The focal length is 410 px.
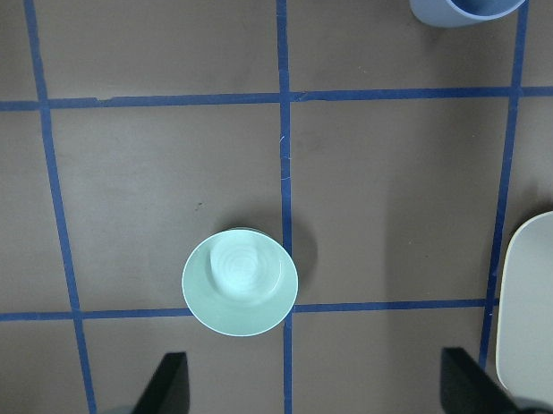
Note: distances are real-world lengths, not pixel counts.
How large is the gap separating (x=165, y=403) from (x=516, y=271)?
0.462 m

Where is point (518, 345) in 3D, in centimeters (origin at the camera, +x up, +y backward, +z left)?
(-16.7, -48.9, -29.1)

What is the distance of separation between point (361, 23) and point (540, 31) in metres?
0.181

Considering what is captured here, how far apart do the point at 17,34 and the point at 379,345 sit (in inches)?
20.21

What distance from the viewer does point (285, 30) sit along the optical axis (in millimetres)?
404

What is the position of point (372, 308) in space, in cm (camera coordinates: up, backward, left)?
(-12.0, -48.3, -11.3)

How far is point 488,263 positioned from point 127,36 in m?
0.456

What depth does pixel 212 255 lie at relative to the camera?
0.462 metres

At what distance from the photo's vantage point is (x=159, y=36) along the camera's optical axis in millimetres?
406

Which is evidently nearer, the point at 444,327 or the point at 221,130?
the point at 221,130

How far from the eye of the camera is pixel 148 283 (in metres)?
0.474

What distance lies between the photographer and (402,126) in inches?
16.85

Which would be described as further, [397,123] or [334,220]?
[334,220]

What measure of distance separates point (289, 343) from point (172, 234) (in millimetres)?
190

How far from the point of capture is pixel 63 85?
41.8cm

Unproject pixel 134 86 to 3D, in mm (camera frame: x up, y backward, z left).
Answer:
(121, -418, 142)

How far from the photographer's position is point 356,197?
0.448 metres

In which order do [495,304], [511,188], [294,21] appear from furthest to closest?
[495,304] > [511,188] > [294,21]

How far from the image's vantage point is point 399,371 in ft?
1.657

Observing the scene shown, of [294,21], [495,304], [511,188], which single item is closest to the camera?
[294,21]

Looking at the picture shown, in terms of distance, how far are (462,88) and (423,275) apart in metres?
0.208

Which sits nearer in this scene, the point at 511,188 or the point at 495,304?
the point at 511,188

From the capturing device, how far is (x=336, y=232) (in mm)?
458
